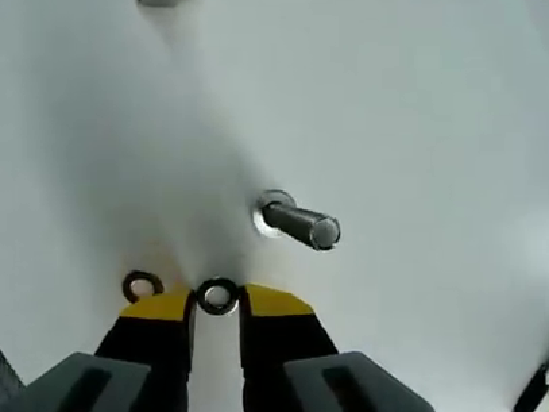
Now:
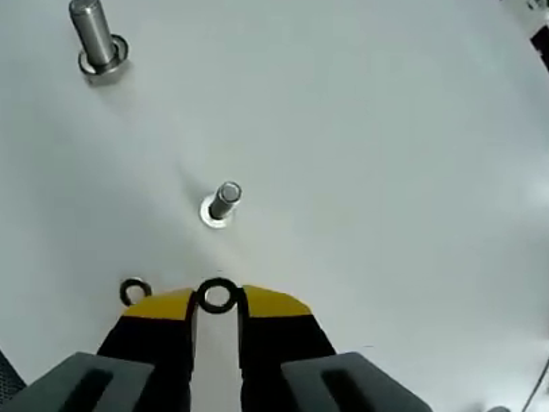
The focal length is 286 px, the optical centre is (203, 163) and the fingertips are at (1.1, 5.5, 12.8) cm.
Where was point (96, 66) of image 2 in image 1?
out of view
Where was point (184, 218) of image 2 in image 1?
[223, 209]
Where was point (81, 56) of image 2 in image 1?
out of view
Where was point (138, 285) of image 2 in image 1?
[145, 279]
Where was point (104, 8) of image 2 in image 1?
out of view
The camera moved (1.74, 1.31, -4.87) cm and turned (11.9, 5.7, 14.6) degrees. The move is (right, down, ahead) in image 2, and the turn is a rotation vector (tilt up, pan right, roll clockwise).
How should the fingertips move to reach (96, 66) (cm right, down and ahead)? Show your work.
In image 1: out of view, so can't triangulate
Depth by eye ≈ 17.9 cm
Right of the camera ≈ -7.4 cm
Down from the camera ≈ -6.6 cm
Offset = (right, down, depth) - fingertips = (-7.4, -6.6, 17.9) - (1.1, 5.5, 12.8) = (-8.5, -12.1, 5.1) cm
Between the fingers? no
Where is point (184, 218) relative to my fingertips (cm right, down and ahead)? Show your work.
In image 1: (223, 209)
Lens distortion: small
Without the rotation = (223, 209) rotated by (-11.9, -5.7, -14.6) degrees = (214, 269)
Parallax in y = 269 - 218 = 51 px
Pixels from centre = 269 - 163 = 106 px
Depth = (focal length × move down - pixels from centre × move ahead) / parallax = (286 × 1.31 - 106 × (-4.87)) / 51 = (374.66 - (-516.22)) / 51 = 890.88 / 51 = 17.5 cm
Right of the camera = (x - centre x) × depth / focal length = (184 - 203) × 17.5 / 286 = -1.2 cm
Down from the camera = (y - centre y) × depth / focal length = (218 - 163) × 17.5 / 286 = 3.4 cm
Offset = (right, down, depth) - fingertips = (-1.2, 3.4, 17.5) - (1.1, 5.5, 12.8) = (-2.3, -2.1, 4.7) cm
Between the fingers? no
